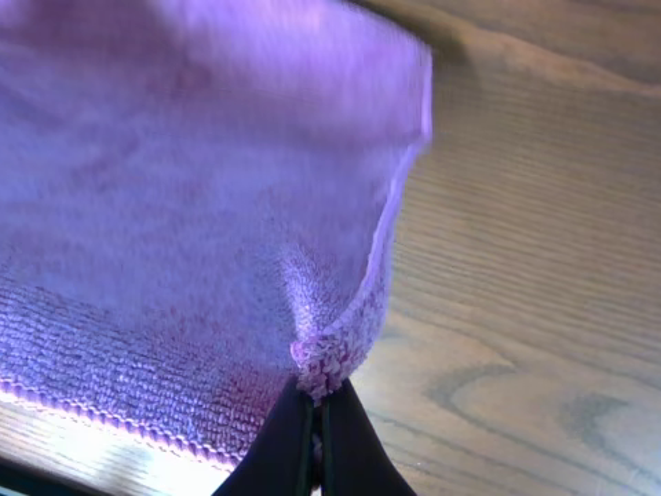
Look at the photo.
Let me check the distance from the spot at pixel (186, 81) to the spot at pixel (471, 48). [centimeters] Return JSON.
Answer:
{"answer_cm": 17.9}
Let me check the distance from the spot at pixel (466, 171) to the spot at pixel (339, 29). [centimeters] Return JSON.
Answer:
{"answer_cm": 11.7}
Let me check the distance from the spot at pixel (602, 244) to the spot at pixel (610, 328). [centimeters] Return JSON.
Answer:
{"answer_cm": 5.7}
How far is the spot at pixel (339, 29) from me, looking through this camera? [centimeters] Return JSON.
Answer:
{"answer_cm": 26.8}
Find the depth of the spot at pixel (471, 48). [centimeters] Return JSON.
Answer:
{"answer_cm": 27.2}
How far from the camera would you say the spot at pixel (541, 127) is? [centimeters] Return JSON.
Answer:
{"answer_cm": 27.8}
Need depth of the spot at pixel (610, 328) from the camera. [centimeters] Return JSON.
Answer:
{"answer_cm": 29.7}
